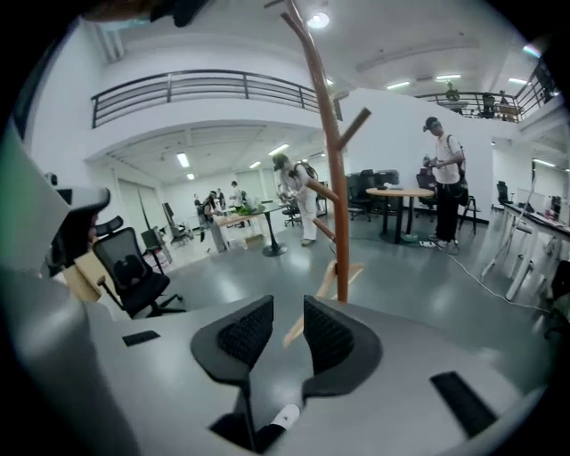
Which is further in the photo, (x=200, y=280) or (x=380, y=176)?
(x=380, y=176)

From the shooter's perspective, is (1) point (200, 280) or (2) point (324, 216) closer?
(1) point (200, 280)

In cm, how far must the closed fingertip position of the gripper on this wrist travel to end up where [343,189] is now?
25.1

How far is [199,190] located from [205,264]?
185.16 inches

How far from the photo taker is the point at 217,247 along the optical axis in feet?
10.128

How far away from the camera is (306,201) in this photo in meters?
2.085

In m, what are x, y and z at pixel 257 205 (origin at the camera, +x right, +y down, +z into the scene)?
(-0.446, -0.358, 1.909)

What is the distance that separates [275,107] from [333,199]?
11.392ft

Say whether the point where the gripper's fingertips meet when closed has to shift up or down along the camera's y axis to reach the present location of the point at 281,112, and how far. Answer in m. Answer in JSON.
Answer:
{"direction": "up", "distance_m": 2.758}

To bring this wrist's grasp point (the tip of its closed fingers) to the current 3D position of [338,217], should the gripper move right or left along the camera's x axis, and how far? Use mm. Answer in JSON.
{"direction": "right", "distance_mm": 122}

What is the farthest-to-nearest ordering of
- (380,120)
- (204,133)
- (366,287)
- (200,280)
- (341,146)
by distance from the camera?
(380,120), (204,133), (200,280), (366,287), (341,146)

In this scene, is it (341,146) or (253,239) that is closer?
(341,146)

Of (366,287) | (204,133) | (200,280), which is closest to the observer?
(366,287)

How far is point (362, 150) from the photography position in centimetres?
357.4

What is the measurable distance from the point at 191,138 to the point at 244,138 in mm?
1439

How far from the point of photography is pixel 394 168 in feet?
9.759

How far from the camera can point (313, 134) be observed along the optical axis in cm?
409.6

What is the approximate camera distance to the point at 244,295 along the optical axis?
1.392 meters

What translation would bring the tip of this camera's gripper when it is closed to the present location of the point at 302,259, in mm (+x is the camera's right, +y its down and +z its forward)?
(208, 381, 1826)

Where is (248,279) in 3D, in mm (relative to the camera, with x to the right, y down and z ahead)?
(-534, 650, 1677)

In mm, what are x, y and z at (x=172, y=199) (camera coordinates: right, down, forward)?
(-5179, -1378, 4830)

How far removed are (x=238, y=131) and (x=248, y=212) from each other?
240.0 cm

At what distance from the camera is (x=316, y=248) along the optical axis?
216.5cm

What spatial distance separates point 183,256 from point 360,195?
5069 mm

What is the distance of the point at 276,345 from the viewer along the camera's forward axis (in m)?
0.819

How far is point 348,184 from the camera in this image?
11.733 feet

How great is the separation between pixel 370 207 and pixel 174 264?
527.2 cm
